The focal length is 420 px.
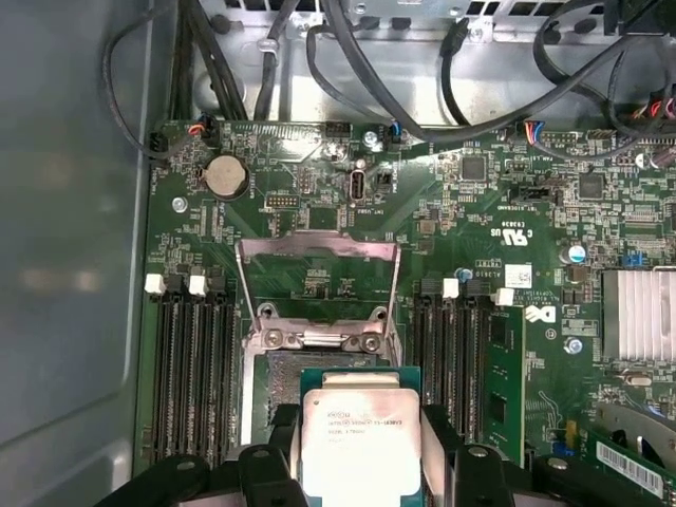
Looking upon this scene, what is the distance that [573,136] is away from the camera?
20.8cm

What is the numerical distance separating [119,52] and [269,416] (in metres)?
0.178

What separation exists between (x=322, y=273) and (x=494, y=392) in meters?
0.096

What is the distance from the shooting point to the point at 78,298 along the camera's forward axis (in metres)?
0.162

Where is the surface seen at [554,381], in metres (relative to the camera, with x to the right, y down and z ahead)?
(0.105, 0.059, 0.200)

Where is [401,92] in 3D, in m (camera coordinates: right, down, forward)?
(0.036, -0.089, 0.225)

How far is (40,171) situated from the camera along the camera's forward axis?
13.9 cm

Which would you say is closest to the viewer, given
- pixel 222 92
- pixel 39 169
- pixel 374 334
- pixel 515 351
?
pixel 39 169

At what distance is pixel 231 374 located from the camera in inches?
7.98

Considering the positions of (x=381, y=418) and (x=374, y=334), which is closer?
(x=381, y=418)

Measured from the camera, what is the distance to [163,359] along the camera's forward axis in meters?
0.202

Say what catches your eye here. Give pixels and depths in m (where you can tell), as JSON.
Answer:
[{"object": "round coin battery", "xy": [225, 176], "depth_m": 0.204}, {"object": "cpu cover", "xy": [318, 247]}]

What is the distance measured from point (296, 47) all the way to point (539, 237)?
0.534 ft

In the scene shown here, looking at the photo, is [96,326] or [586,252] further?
[586,252]

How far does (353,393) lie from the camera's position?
15.4cm

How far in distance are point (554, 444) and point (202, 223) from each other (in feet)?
0.660

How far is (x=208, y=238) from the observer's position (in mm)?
208

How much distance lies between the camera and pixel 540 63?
0.199m
